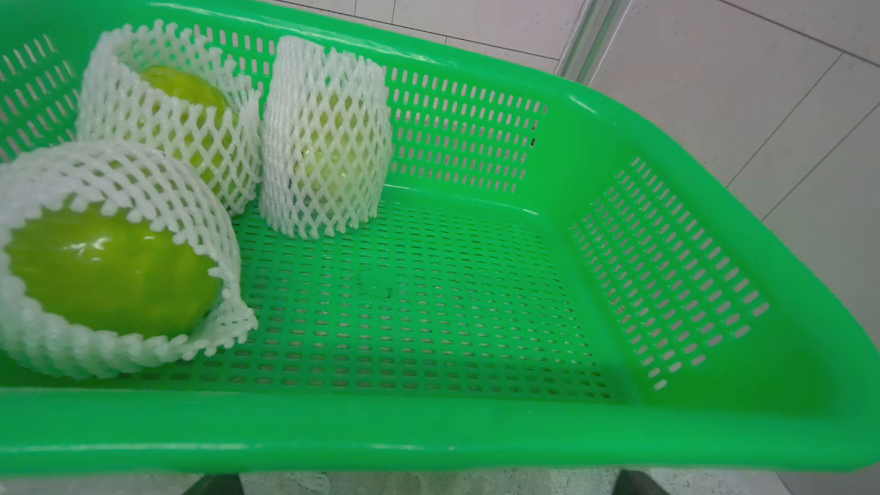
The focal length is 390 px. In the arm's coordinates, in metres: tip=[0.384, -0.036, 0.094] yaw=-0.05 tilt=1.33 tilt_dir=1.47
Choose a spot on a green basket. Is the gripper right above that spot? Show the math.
Green basket: at (561, 310)
Going straight down, the gripper lands at: (426, 487)
Offset right in the picture ≈ 0.104 m
Offset up in the picture ≈ 0.135 m
Picture right, in the arm's axes = (cos(yaw), sin(yaw)) = (cos(-0.05), sin(-0.05)) = (0.999, -0.050)
Picture up, in the arm's axes = (-sin(yaw), cos(yaw)) = (0.050, 0.999)
Move = offset right · picture right + offset up · picture up = 0.104 · (0.999, -0.050) + 0.135 · (0.050, 0.999) = (0.111, 0.130) m
Goal = tip + move = (0.384, -0.036) + (0.111, 0.130) = (0.495, 0.094) m
Distance to move = √(0.111² + 0.130²) = 0.171 m
Lined up (within 0.02 m)? 0.171 ≥ 0.02, so no
